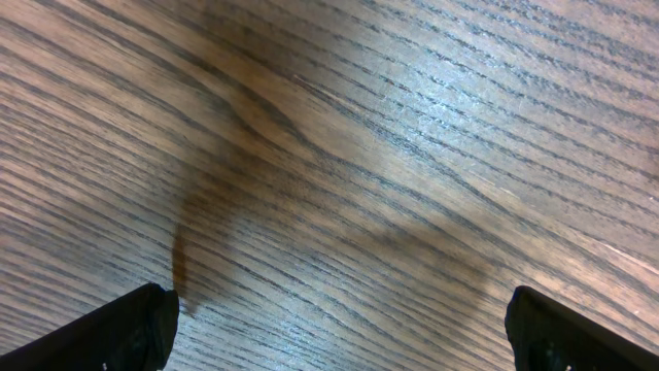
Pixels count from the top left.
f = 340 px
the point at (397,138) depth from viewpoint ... 0.10 m
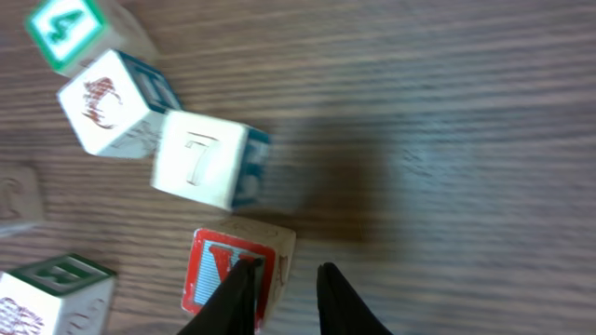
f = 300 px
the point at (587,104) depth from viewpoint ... 0.11 m
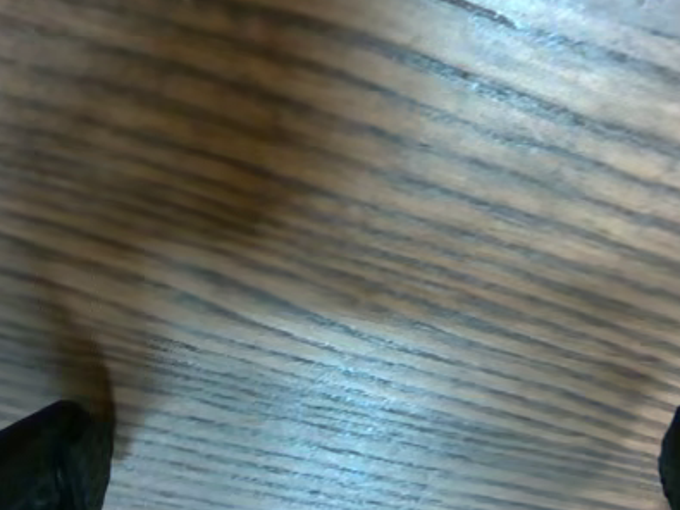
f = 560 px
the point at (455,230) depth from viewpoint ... 0.09 m
